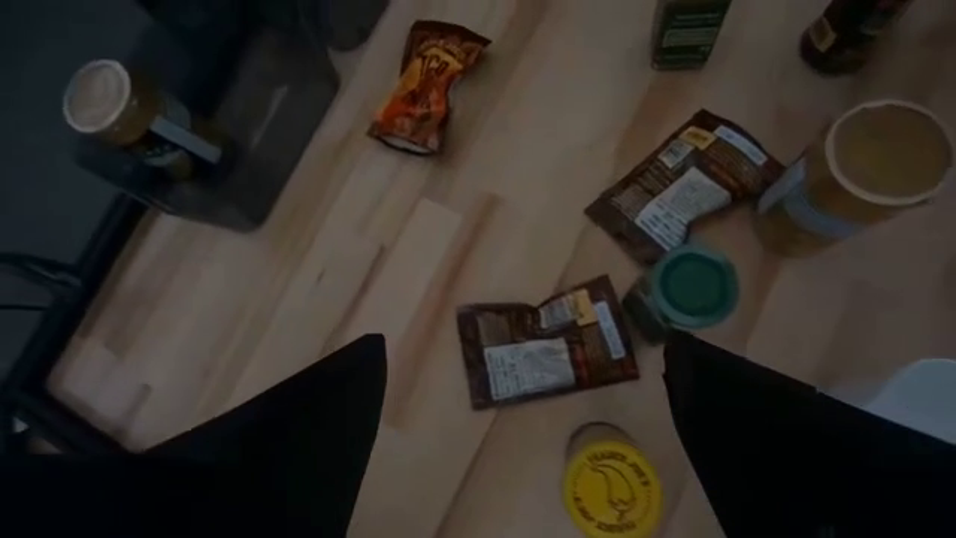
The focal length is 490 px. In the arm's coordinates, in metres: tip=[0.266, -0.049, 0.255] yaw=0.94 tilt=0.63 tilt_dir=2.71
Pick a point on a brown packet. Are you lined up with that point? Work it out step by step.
Brown packet: pixel (548, 350)
Going straight down, the gripper lands at: (547, 389)
Offset right in the image ≈ 0.002 m
Offset up in the image ≈ 0.028 m
Image right, in the arm's axes = (cos(yaw), sin(yaw)) = (cos(0.94), sin(0.94)) = (0.590, 0.808)
Image up, in the arm's axes = (-sin(yaw), cos(yaw)) = (-0.808, 0.590)
Move = offset right × image right + offset up × image up = 0.002 × (0.590, 0.808) + 0.028 × (-0.808, 0.590) = (-0.021, 0.018) m
New position = tip + move = (0.266, -0.049) + (-0.021, 0.018) = (0.245, -0.031) m
Distance to move = √((-0.021)² + 0.018²) = 0.028 m
Lined up (within 0.02 m)? 0.028 ≥ 0.02, so no
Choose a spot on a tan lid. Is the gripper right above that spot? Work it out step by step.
Tan lid: pixel (97, 88)
Going straight down, the gripper lands at: (547, 389)
Offset right in the image ≈ -0.313 m
Offset up in the image ≈ 0.212 m
Image right, in the arm's axes = (cos(yaw), sin(yaw)) = (cos(0.94), sin(0.94)) = (0.590, 0.808)
Image up, in the arm's axes = (-sin(yaw), cos(yaw)) = (-0.808, 0.590)
Move = offset right × image right + offset up × image up = -0.313 × (0.590, 0.808) + 0.212 × (-0.808, 0.590) = (-0.356, -0.128) m
New position = tip + move = (0.266, -0.049) + (-0.356, -0.128) = (-0.090, -0.177) m
Distance to move = √((-0.356)² + (-0.128)²) = 0.378 m
Lined up (within 0.02 m)? 0.378 ≥ 0.02, so no
